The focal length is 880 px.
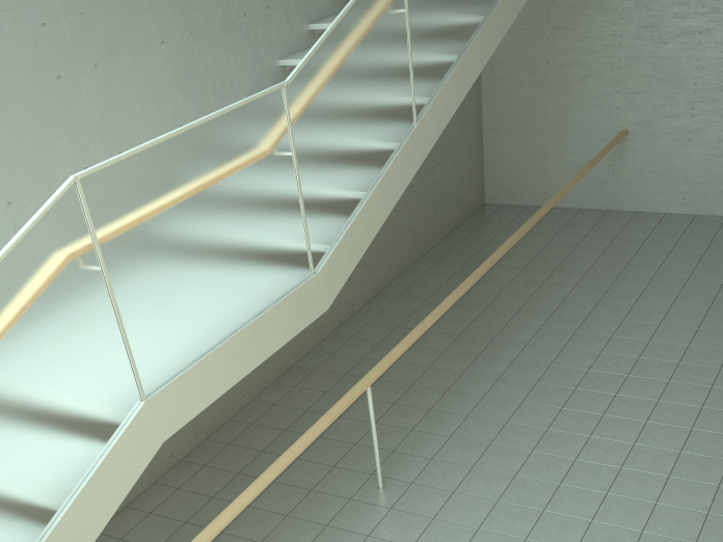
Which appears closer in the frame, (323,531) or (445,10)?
(323,531)

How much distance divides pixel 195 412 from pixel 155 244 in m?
0.84

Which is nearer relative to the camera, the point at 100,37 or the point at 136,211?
the point at 136,211

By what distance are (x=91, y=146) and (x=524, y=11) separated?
6015 millimetres

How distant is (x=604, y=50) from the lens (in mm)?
10248

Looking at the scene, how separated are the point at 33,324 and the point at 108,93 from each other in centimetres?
277

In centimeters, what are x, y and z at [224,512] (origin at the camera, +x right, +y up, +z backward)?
(-73, -124, -455)

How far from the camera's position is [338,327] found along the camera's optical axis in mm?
8661

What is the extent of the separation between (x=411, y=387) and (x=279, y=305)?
8.56 feet

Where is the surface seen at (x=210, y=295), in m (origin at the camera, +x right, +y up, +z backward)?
(-0.75, -0.12, -4.54)

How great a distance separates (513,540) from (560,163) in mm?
6320

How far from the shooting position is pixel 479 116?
437 inches

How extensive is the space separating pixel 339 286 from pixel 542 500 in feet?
6.34

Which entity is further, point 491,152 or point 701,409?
point 491,152

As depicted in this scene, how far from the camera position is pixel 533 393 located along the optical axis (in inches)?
278

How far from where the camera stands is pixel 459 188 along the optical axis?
10813mm

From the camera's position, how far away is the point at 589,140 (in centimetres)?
1062

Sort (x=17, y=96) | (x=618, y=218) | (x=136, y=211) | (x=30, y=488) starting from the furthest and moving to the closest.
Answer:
1. (x=618, y=218)
2. (x=17, y=96)
3. (x=136, y=211)
4. (x=30, y=488)

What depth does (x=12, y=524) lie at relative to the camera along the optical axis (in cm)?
348

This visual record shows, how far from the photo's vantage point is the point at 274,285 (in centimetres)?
502

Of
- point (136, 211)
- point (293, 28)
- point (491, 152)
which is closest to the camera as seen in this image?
point (136, 211)

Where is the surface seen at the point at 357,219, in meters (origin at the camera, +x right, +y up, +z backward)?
(-0.02, 0.29, -5.72)

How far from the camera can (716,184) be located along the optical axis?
10.1m
